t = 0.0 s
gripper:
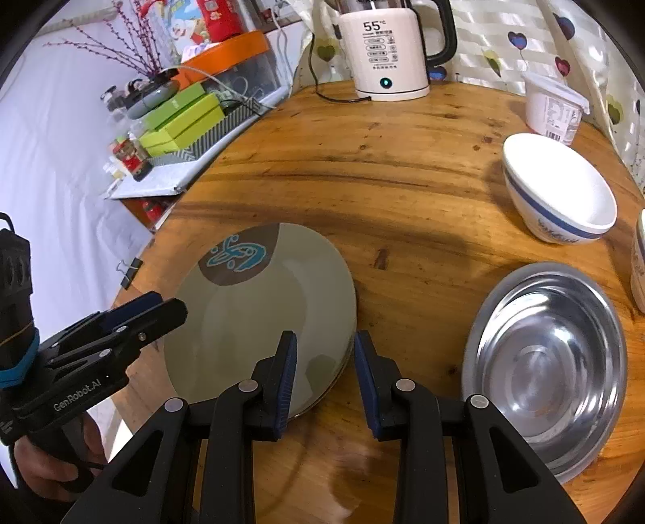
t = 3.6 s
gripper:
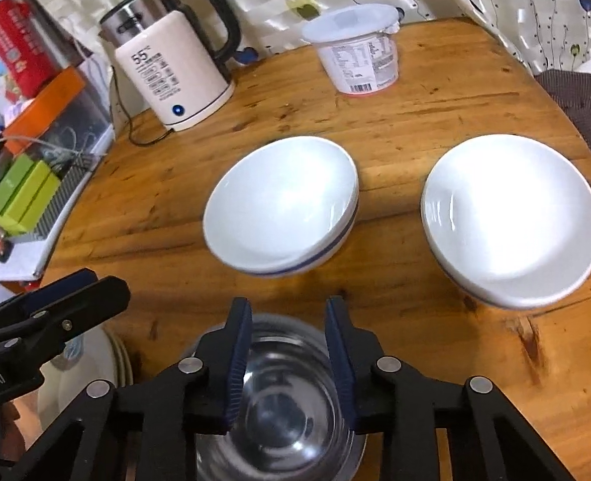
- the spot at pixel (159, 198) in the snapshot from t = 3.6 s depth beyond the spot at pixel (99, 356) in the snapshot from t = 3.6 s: 14.7 centimeters
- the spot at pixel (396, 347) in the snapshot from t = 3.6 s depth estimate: 18.0 centimeters
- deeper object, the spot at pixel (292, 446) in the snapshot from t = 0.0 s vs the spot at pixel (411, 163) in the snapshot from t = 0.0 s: the spot at pixel (411, 163) in the snapshot from t = 0.0 s
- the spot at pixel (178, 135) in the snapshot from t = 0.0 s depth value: 40.6 centimeters
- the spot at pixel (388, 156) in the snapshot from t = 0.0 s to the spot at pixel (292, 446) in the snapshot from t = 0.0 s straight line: 28.7 centimeters
